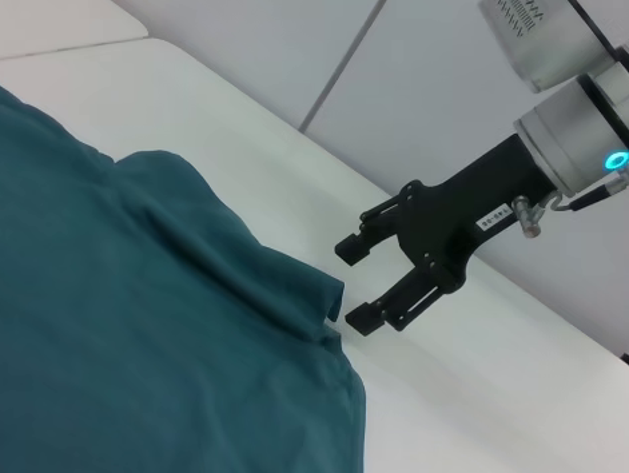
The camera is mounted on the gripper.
Q: Length of the straight line joining the spot at pixel (258, 246) and the spot at pixel (92, 281), in m? Round it. Digits only.
A: 0.13
Q: Camera-to-spot at pixel (327, 290) range, in m? Round it. Digits only.
A: 0.52
Q: What depth does the camera see the spot at pixel (92, 281) at, in m? Round it. Digits only.
A: 0.44
Q: How far away from the viewer does the spot at pixel (592, 100) sit, in m? Round it. Digits only.
A: 0.45
Q: Please tell me the depth of the spot at pixel (258, 246) as seen from the camera. (in m) Round it. Digits only.
A: 0.53
Q: Give me the depth of the spot at pixel (178, 59). (in m) Round it. Digits only.
A: 0.80
Q: What distance separates the spot at pixel (99, 7) from the camera, in m? Round it. Digits only.
A: 0.80
